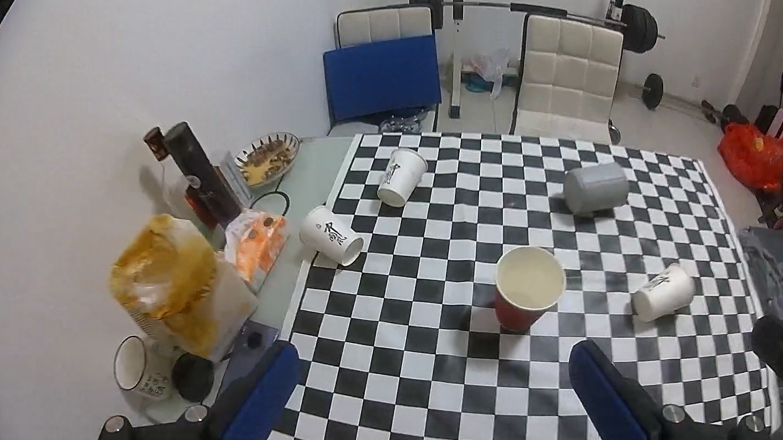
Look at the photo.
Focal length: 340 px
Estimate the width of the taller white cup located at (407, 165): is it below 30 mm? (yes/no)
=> no
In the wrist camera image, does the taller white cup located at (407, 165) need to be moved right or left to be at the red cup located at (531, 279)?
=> right
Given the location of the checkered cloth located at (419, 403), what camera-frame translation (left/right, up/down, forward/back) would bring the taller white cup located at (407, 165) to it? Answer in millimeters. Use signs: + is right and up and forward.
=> 27, -352, -172
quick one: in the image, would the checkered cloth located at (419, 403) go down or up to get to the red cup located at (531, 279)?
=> up
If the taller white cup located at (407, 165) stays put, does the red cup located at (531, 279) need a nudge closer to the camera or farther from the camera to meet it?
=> farther
